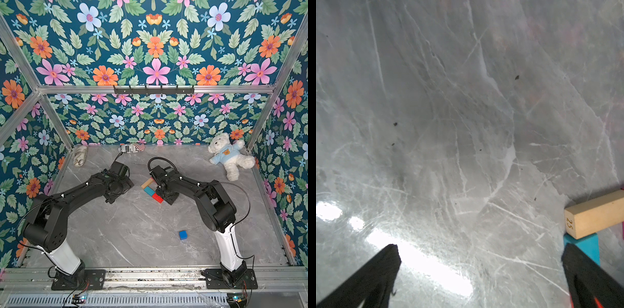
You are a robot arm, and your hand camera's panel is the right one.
The side-to-side move that centers the gripper on the tan block at (x=600, y=213) is 4 inches to the right.
